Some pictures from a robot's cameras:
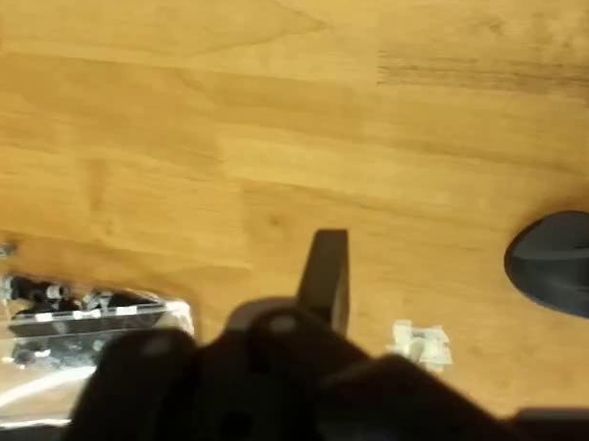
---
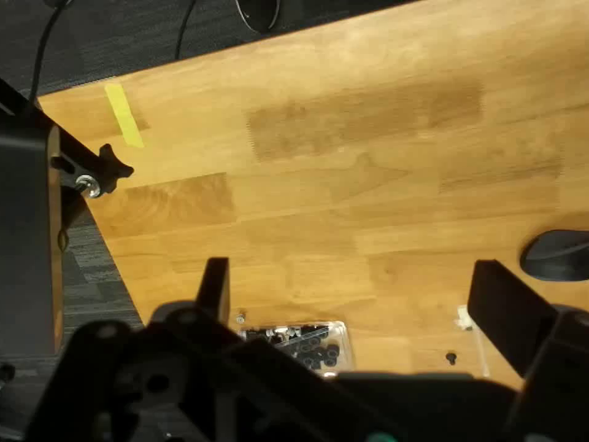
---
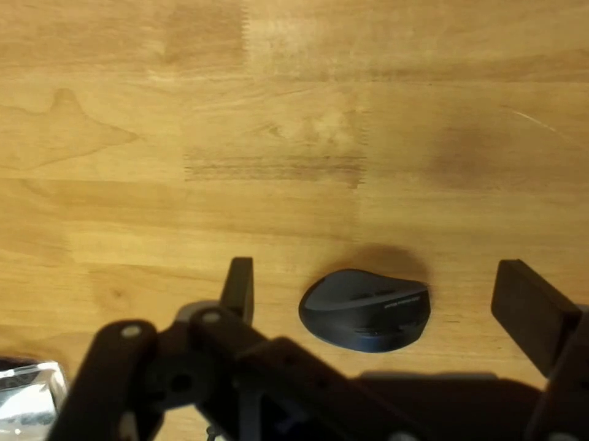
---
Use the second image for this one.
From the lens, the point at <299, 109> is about 22 inches away.
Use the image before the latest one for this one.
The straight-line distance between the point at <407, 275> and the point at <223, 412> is 23 inches.
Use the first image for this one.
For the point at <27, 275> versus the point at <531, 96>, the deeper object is the point at <27, 275>.
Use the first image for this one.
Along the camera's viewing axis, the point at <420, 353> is 21 inches out.
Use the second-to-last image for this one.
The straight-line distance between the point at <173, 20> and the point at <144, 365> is 53 inches.
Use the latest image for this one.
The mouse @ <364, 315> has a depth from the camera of 13 inches.
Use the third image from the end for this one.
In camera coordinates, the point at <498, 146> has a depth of 17 inches.
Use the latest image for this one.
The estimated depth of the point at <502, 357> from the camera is 15 inches.
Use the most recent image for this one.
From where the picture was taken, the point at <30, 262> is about 16 inches away.
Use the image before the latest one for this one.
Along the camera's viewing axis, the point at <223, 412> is 4 inches out.
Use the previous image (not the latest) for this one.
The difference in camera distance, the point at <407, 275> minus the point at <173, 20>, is -25 inches.
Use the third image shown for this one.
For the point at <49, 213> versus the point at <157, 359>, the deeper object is the point at <49, 213>.
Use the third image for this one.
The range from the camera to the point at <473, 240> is 14 inches.
